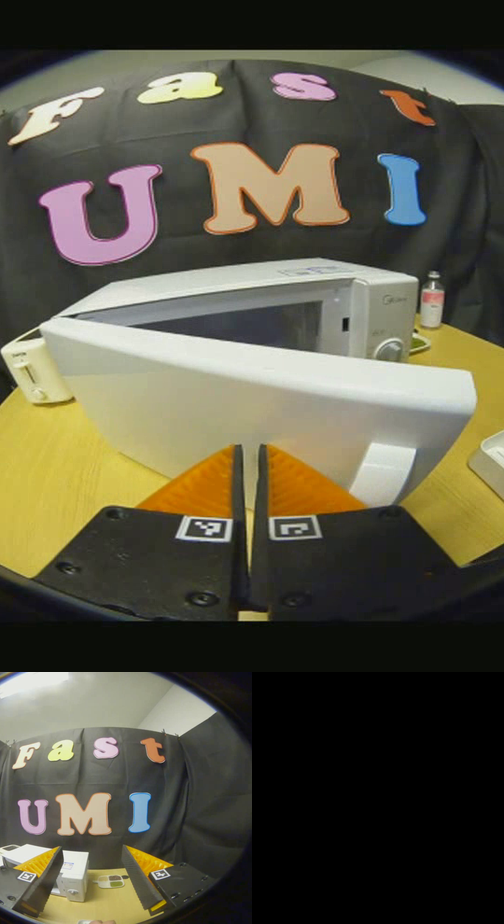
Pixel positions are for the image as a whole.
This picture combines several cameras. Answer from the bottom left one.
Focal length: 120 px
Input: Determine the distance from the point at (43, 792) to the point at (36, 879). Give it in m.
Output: Estimated: 0.783 m.
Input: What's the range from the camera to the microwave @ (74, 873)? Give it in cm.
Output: About 29.1 cm.
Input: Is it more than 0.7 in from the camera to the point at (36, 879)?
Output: Yes
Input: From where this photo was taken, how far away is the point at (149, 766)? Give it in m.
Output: Close to 0.809 m.
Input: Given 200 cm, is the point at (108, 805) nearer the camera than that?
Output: Yes
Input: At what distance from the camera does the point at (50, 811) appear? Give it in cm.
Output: 61.6 cm or so.
